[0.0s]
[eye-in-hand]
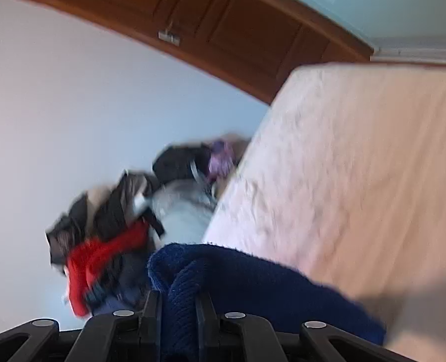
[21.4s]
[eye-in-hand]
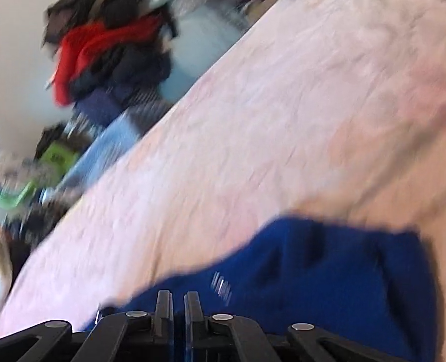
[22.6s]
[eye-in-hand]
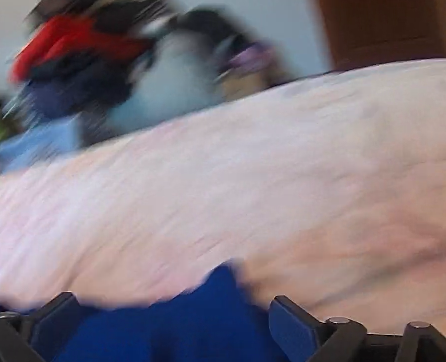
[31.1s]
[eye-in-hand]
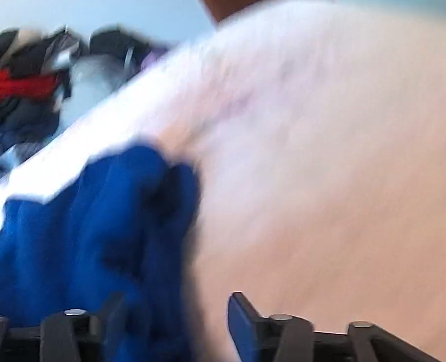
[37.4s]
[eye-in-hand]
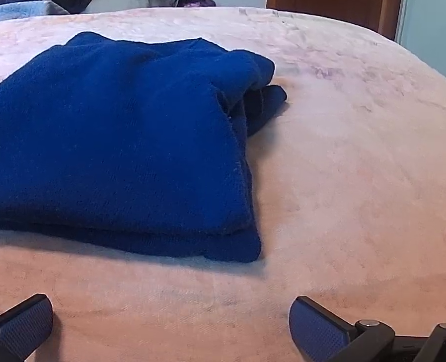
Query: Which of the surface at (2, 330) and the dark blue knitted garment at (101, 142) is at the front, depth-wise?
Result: surface at (2, 330)
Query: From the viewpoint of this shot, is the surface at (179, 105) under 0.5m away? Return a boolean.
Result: true
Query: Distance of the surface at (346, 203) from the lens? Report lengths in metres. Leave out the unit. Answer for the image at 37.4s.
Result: 0.21
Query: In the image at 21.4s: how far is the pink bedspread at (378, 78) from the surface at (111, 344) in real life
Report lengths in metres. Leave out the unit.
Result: 0.26
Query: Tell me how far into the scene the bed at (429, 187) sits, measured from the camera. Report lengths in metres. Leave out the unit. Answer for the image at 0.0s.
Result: 0.23
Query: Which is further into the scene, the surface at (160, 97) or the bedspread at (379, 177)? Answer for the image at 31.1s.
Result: surface at (160, 97)
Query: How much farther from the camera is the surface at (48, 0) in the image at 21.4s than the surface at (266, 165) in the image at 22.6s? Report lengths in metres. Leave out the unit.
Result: 1.69
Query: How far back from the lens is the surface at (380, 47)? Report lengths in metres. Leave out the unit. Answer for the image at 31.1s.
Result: 0.27
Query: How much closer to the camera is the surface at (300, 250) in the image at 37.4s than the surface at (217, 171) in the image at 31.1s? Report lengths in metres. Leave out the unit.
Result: 0.08
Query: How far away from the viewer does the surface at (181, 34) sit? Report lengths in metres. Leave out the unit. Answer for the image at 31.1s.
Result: 2.25
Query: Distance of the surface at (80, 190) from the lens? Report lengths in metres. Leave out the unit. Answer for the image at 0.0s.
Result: 2.45
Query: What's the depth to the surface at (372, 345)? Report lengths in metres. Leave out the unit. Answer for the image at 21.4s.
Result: 0.14
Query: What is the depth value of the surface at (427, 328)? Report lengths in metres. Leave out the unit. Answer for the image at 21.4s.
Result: 0.13
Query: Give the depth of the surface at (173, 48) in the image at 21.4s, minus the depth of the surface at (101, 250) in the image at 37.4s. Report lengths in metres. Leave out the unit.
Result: 1.58
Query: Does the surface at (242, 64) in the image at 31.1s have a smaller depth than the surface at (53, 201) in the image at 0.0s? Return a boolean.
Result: true
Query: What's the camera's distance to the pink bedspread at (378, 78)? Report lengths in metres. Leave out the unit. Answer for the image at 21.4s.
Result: 0.25
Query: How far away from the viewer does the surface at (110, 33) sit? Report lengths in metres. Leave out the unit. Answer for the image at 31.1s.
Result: 2.04
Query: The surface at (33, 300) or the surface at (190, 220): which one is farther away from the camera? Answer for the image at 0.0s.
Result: surface at (33, 300)
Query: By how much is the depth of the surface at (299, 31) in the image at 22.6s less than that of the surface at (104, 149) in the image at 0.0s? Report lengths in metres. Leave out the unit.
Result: 0.33
